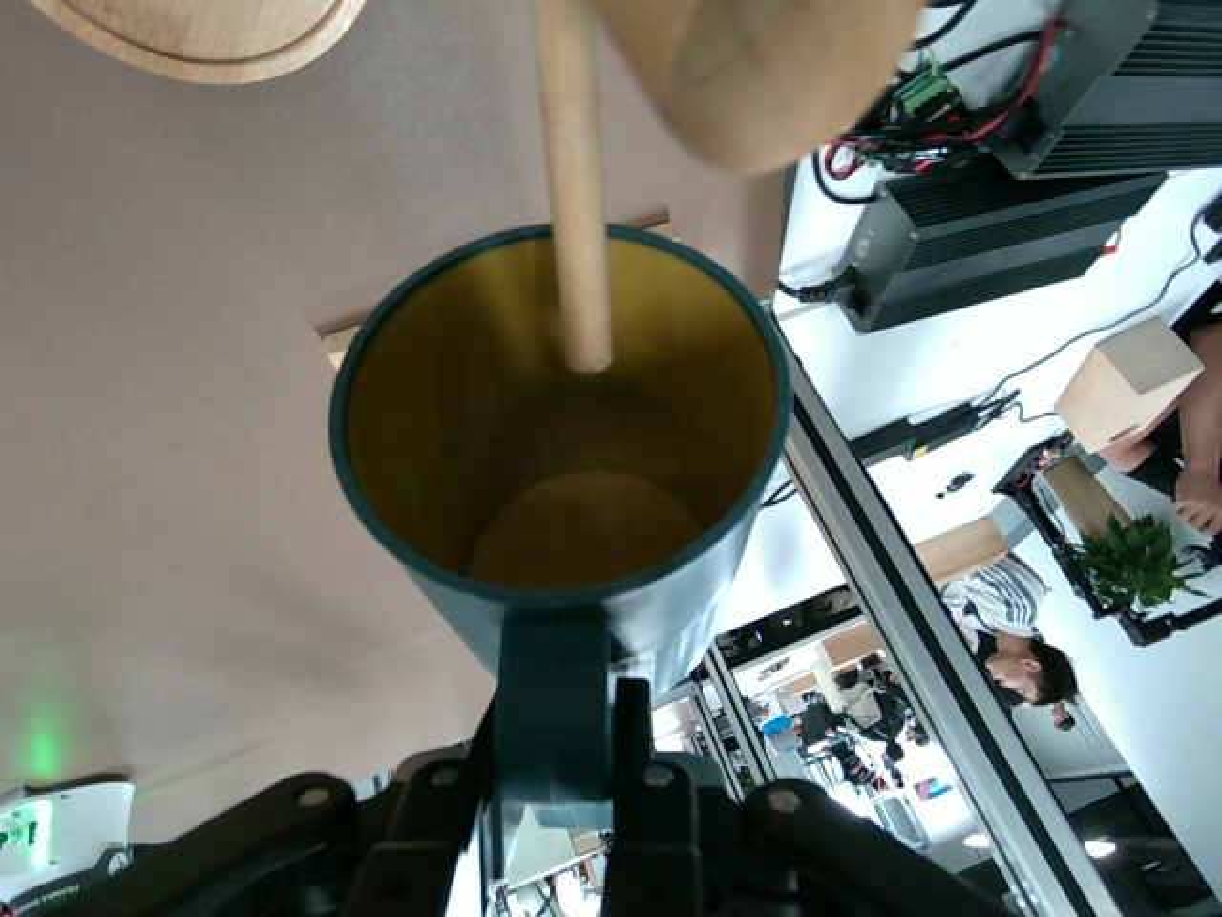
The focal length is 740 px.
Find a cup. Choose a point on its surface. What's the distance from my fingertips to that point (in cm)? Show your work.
Where the fingertips would meet: pixel (570, 746), depth ≈ 16.4 cm
Cup: pixel (566, 511), depth ≈ 21.1 cm
Ahead = object depth − fingertip depth = 21.1 − 16.4 = 4.7 cm
Right of the fingertips ≈ -0.4 cm
Down from the fingertips ≈ -5.0 cm
Total distance = √(ahead² + right² + down²) = √(4.7² + (-0.4)² + (-5.0)²) = 6.9 cm
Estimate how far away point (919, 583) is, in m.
0.511
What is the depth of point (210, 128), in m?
0.336
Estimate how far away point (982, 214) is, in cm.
54.2
